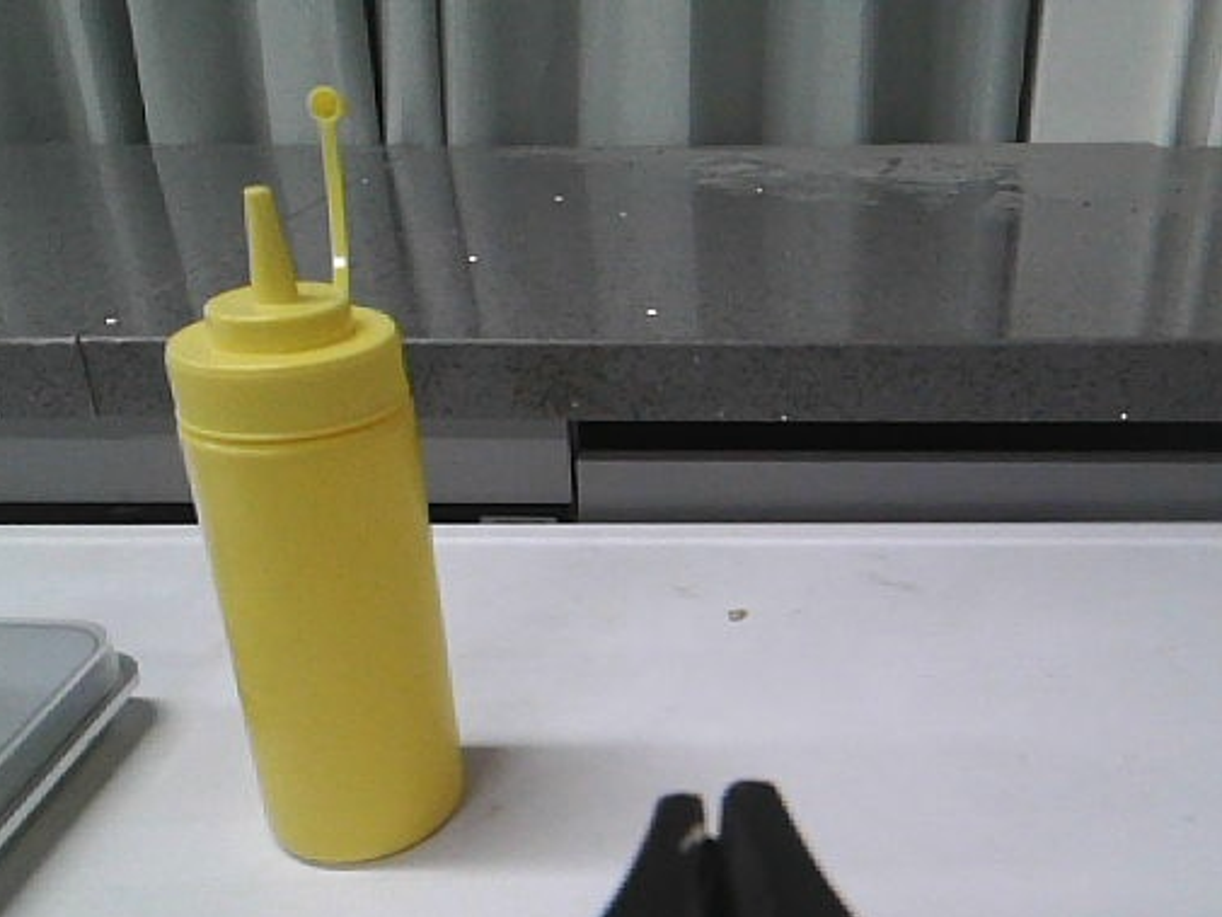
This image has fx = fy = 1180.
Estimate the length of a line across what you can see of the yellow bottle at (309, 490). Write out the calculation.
Real span ≈ 19.5 cm
Edges: (252, 190), (380, 855)
Span in the image = √((380 − 252)² + (855 − 190)²) = 677 px
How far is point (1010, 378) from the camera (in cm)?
53.4
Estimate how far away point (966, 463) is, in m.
0.57
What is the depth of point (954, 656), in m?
0.47
